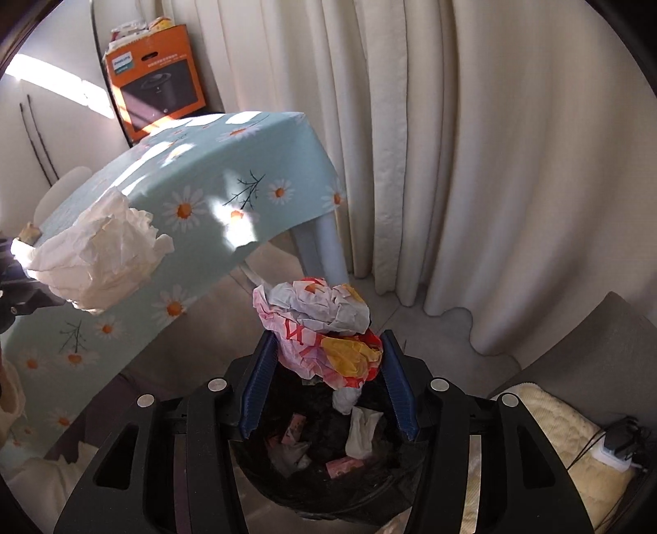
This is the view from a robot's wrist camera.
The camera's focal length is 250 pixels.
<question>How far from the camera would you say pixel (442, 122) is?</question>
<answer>I'd estimate 41.9cm.</answer>
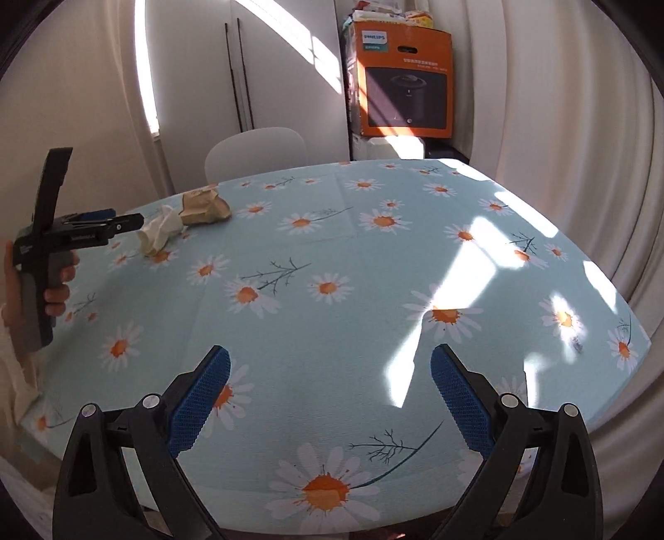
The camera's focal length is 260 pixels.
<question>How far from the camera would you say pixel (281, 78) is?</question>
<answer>I'd estimate 92.4cm.</answer>
